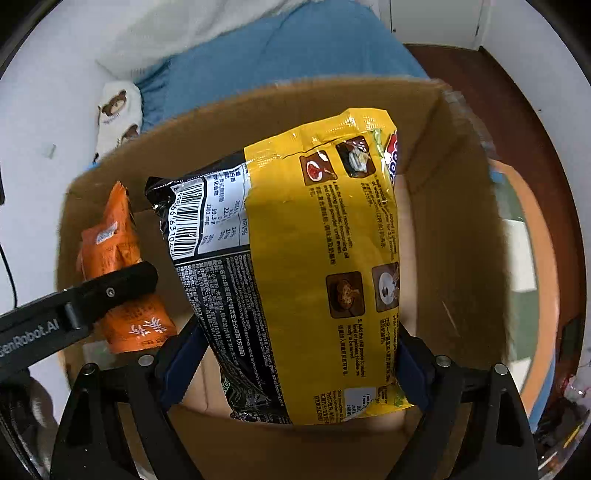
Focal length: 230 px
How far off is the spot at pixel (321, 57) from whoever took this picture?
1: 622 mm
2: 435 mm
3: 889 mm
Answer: 1
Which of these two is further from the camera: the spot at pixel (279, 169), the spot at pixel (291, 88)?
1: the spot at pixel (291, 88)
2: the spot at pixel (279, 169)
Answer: 1
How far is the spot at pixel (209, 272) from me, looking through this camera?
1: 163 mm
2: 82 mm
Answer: 2
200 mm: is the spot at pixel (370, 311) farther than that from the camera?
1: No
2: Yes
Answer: 1
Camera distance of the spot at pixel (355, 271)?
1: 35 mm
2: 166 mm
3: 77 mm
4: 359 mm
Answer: 3
